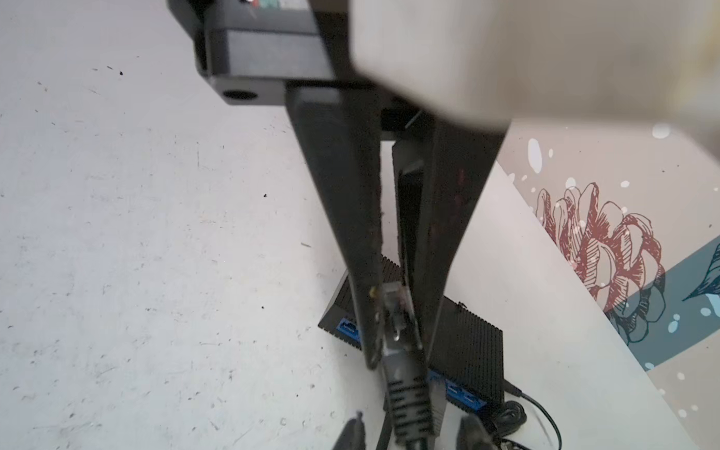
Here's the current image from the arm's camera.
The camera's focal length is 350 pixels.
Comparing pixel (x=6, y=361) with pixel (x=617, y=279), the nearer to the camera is pixel (x=6, y=361).
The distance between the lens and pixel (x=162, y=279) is 226mm.
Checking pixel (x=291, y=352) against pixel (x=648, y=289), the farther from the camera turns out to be pixel (x=648, y=289).
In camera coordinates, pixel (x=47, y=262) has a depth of 209mm.
